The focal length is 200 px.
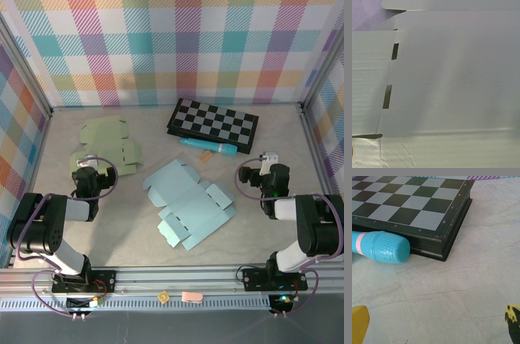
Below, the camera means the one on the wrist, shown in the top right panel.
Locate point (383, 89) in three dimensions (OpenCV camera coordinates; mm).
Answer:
(-37, 4, 144)

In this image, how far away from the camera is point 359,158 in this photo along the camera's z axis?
0.418ft

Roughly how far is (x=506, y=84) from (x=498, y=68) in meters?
0.016

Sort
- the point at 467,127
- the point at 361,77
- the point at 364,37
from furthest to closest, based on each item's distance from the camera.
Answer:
the point at 364,37 > the point at 361,77 > the point at 467,127

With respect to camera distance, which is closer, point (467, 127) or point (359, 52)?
point (467, 127)

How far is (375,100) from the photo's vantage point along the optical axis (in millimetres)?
139

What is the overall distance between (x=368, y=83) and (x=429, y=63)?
0.157 feet

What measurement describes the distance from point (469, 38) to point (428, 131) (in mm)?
92

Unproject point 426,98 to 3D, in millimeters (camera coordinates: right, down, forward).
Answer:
(-6, 10, 137)

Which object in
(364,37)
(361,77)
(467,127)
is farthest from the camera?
(364,37)

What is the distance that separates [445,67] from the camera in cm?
15.3

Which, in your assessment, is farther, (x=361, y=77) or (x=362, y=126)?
(x=361, y=77)

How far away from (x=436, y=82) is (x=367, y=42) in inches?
2.99

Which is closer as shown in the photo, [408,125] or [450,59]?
[408,125]

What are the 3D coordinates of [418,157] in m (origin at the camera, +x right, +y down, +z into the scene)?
(-0.010, 0.044, 0.121)

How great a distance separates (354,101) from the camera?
0.139 meters

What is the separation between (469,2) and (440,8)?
3.7 centimetres

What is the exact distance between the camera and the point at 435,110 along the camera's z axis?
13.1 cm

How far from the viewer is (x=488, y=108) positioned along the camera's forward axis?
0.430 ft

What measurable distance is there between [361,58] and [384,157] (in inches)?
3.28

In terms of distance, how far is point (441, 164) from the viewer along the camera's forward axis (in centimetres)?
12.0

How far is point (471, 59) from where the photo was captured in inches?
6.20

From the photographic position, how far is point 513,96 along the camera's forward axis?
13.6 cm
